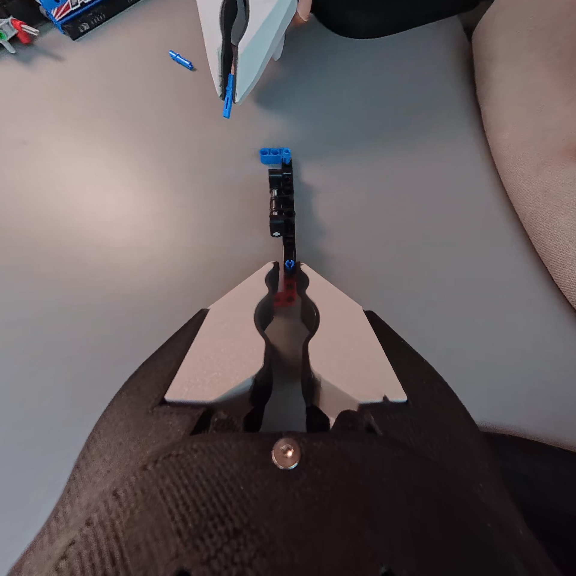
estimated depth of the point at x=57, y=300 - 152 millimeters.
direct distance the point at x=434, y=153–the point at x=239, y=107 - 163 millimeters.
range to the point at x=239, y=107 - 202 millimeters.
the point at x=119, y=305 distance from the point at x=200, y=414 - 126 millimeters.
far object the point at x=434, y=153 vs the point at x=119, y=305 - The point at x=434, y=153.
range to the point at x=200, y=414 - 61 millimeters.
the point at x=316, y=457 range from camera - 49 millimeters.
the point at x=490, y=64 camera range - 192 millimeters.
